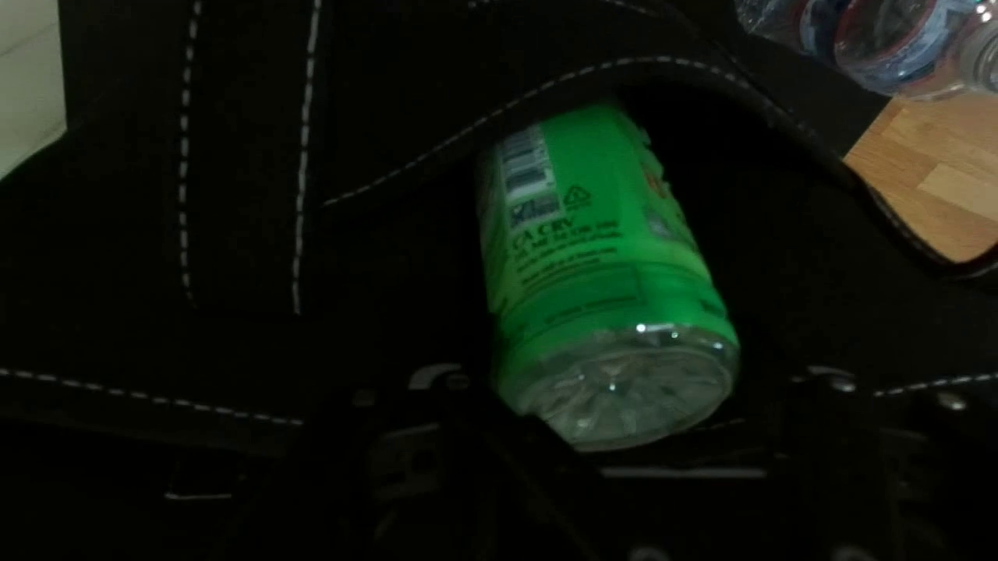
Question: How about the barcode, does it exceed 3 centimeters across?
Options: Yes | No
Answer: No

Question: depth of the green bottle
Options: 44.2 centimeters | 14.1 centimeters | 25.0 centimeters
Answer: 14.1 centimeters

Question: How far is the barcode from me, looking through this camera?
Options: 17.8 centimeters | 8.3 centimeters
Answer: 17.8 centimeters

